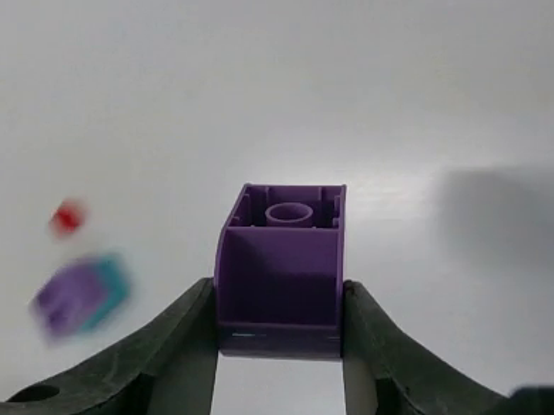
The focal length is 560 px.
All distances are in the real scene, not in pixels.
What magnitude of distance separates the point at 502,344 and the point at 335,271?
16.0 centimetres

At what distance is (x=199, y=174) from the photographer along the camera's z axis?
0.356 m

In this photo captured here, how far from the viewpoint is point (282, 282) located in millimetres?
141

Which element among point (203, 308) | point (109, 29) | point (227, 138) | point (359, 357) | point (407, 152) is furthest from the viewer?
point (109, 29)

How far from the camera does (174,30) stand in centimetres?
36.1

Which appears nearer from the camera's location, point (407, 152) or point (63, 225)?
point (407, 152)

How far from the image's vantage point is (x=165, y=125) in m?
0.370

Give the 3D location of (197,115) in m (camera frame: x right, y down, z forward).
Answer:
(-0.050, -0.058, 0.354)

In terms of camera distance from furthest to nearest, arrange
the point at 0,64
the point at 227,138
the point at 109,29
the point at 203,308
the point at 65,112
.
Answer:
the point at 0,64 → the point at 65,112 → the point at 109,29 → the point at 227,138 → the point at 203,308

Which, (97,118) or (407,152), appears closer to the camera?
(407,152)

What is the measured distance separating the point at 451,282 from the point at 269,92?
0.147 metres

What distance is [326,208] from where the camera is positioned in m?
0.183

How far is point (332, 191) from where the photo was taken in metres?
0.184

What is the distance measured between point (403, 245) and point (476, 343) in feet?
0.198

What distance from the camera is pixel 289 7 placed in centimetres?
31.6

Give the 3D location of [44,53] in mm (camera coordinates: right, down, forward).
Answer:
(-176, -117, 431)

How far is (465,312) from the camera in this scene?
270mm

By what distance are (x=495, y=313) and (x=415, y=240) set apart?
5.3 cm

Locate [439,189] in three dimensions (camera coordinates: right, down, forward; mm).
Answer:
(81, -9, 275)

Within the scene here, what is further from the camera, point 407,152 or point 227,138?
point 227,138

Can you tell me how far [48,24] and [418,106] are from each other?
0.297 meters

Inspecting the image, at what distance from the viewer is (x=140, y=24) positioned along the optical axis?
1.238 feet
